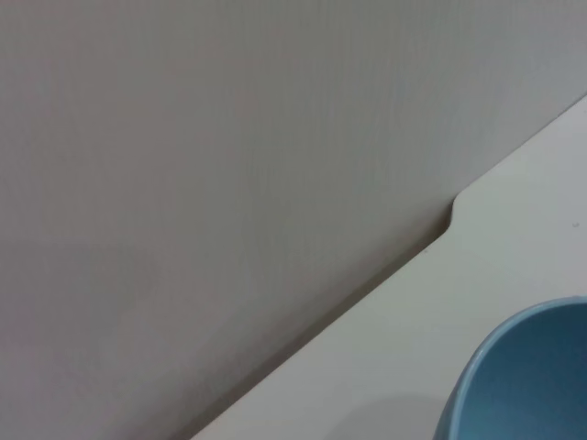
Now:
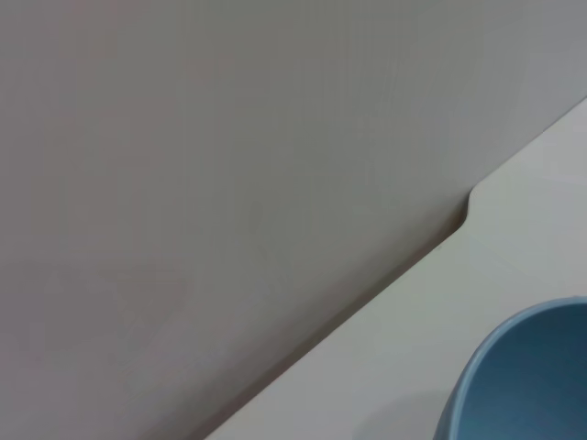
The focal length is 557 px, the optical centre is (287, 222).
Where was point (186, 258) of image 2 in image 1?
[197, 259]
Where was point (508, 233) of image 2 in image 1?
[489, 239]
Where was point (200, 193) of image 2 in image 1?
[213, 199]
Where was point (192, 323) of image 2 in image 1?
[197, 318]
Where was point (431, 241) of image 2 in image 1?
[416, 244]
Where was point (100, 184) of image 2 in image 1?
[126, 191]
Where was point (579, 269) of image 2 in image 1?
[553, 276]
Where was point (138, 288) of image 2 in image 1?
[152, 286]
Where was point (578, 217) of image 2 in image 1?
[553, 226]
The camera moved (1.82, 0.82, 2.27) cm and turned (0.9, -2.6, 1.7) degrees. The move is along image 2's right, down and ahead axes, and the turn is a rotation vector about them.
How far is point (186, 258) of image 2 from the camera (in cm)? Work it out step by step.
In image 1: (197, 259)
Lens distortion: small
With the camera's turn undone = (197, 259) rotated by (-0.9, 2.6, -1.7) degrees = (224, 270)
Parallax in x = 224 - 186 = 38 px
Pixels from centre = 224 - 287 = -63 px
Depth = (focal length · move right - pixels from centre · move ahead) / parallax = (557 · 1.82 - (-63) · 2.27) / 38 = (1013.74 - (-143.01)) / 38 = 1156.75 / 38 = 30.4 cm
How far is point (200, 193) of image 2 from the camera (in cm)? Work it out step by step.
In image 1: (213, 199)
Lens distortion: small
With the camera's turn undone = (213, 199) rotated by (-0.9, 2.6, -1.7) degrees = (238, 210)
Parallax in x = 238 - 200 = 38 px
Pixels from centre = 238 - 287 = -49 px
Depth = (focal length · move right - pixels from centre · move ahead) / parallax = (557 · 1.82 - (-49) · 2.27) / 38 = (1013.74 - (-111.23)) / 38 = 1124.97 / 38 = 29.6 cm
